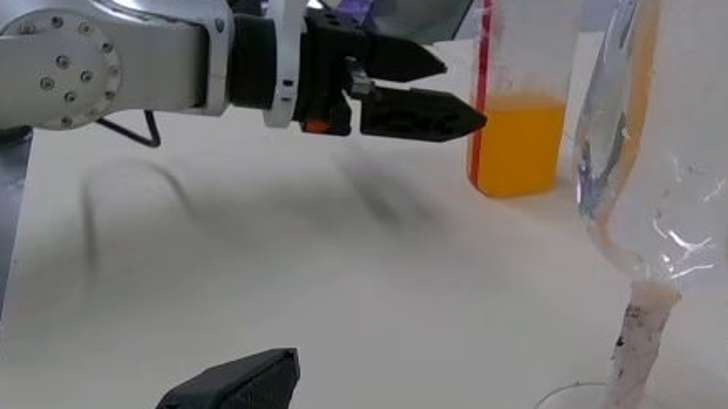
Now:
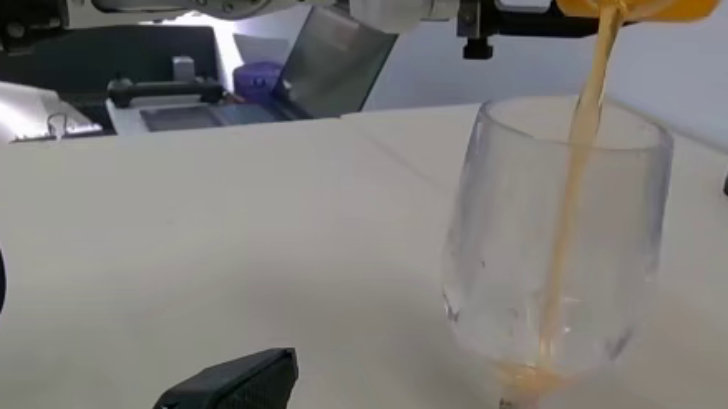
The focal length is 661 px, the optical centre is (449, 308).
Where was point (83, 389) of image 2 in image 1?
[185, 292]
